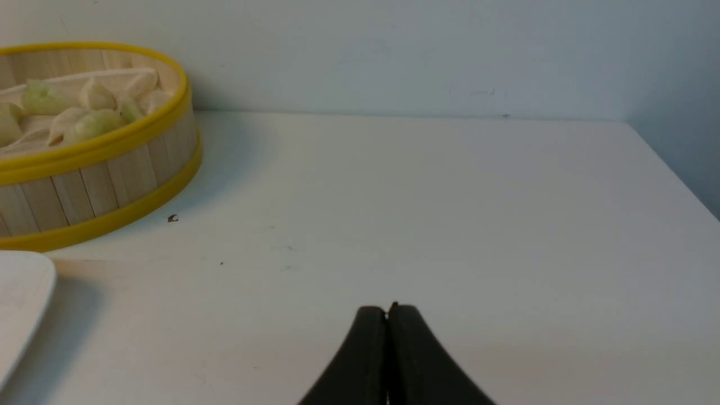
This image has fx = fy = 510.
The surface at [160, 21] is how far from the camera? The distance between the lens and the surface at [160, 21] is 521 millimeters.
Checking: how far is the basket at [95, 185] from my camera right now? The range from the camera to the basket at [95, 185] is 366 millimeters.
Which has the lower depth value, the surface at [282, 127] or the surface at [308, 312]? Of the surface at [282, 127] and the surface at [308, 312], the one in front from the camera's view is the surface at [308, 312].
